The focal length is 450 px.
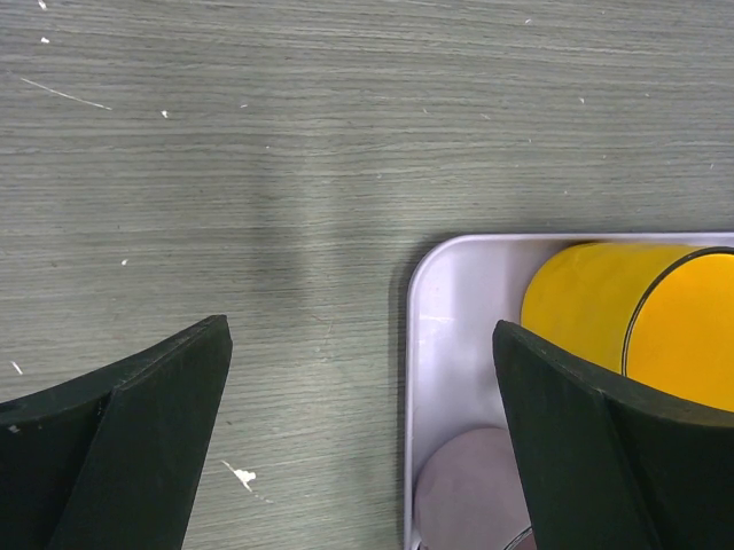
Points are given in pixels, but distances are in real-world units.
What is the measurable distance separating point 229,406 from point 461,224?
15.8cm

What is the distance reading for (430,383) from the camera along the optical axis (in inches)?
9.96

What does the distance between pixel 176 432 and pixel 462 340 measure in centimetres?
17.8

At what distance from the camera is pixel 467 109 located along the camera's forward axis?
0.242m

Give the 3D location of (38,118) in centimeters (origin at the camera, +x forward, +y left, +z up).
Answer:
(19.8, 14.7, 7.1)

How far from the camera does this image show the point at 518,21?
242mm

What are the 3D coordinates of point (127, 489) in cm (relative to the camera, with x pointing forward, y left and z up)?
(8.6, 4.6, -4.1)

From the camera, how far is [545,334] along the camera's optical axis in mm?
229

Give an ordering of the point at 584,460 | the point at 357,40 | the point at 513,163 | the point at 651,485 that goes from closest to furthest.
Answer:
the point at 651,485, the point at 584,460, the point at 357,40, the point at 513,163

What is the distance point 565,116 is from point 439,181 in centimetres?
8.5

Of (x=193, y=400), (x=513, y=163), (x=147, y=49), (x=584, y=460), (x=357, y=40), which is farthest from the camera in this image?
(x=513, y=163)

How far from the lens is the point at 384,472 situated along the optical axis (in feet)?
0.844

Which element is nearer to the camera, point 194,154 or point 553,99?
point 194,154

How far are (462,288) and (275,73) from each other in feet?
0.483

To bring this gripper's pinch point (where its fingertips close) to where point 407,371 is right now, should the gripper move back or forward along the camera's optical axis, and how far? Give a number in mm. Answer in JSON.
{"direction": "forward", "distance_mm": 93}

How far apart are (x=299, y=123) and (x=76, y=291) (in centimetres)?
13.4

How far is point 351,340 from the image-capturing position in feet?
0.798

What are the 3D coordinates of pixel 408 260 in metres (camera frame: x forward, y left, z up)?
(0.245, -0.022, 0.009)

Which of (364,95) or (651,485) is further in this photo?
(364,95)

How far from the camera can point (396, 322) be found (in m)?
0.248

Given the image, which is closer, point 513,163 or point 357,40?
point 357,40

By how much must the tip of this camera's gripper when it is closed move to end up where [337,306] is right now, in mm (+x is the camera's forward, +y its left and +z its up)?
(90, 14, 1)

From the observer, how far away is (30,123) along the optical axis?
19.8 cm

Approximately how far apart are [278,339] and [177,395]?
12.7 centimetres

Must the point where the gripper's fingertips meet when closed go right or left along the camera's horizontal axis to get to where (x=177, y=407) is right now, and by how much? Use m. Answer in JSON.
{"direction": "left", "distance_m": 0.044}

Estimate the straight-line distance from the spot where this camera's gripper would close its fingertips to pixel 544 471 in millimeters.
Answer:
69

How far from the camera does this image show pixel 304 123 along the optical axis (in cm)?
22.4
